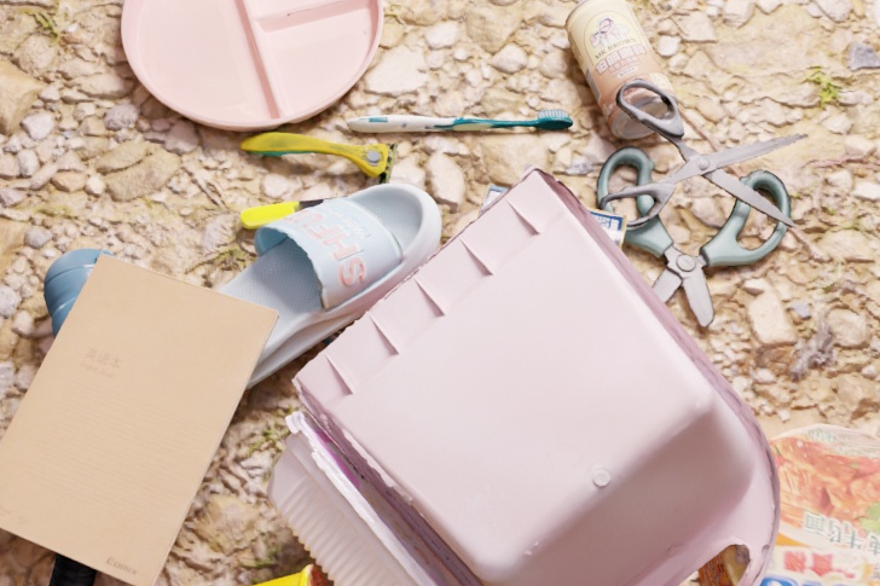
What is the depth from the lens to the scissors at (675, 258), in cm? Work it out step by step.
Opposite edges: (617, 149), (751, 264)
Real span parallel to the image plane ≈ 14.1 cm
Span in the image = √((751 − 617)² + (264 − 149)²) = 177 px
Focal length ≈ 1110 px
Distance = focal length × real span ÷ span in the image = 1110 × 14.1 ÷ 177 = 88.4 cm
